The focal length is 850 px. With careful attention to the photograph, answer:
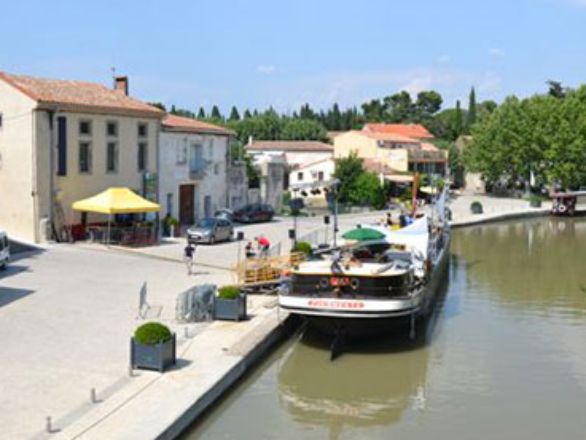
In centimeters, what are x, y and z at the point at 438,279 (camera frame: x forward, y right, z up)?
(3321, 573, -235)

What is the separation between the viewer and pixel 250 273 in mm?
27433

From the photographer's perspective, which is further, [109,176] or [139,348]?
[109,176]

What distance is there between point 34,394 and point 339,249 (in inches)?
647

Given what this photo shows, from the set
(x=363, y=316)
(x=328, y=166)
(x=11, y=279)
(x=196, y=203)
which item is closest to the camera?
(x=363, y=316)

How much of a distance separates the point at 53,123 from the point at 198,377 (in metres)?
22.3

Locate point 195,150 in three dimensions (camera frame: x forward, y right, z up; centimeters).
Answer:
(4607, -524, 372)

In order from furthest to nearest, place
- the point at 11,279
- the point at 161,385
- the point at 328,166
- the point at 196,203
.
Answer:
the point at 328,166 → the point at 196,203 → the point at 11,279 → the point at 161,385

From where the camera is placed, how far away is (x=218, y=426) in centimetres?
1621

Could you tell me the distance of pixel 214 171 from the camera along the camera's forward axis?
4824cm

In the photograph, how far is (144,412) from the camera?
14677 millimetres

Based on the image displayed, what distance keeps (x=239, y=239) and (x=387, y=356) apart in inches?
728

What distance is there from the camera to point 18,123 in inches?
1446

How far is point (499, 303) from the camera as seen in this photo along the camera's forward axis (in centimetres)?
3027

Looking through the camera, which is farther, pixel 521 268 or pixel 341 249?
pixel 521 268

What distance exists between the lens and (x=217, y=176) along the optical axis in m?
48.6

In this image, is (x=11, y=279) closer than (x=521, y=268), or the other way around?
(x=11, y=279)

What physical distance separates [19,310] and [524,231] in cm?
4247

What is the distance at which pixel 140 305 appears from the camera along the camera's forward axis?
2230cm

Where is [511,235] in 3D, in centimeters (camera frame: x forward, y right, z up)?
(5608, 1462, -101)

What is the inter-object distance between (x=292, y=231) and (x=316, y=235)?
6486mm

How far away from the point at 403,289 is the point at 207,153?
26734mm

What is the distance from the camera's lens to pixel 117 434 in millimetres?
13437
